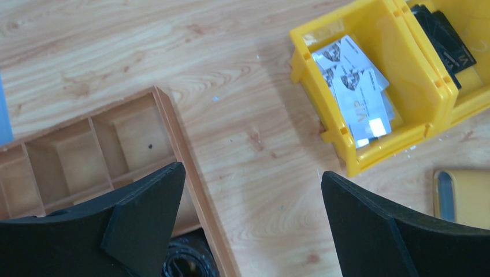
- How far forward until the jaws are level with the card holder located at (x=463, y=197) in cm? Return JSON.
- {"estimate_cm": 5.8}
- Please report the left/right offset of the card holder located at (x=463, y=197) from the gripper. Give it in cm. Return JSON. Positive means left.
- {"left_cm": -25.0}
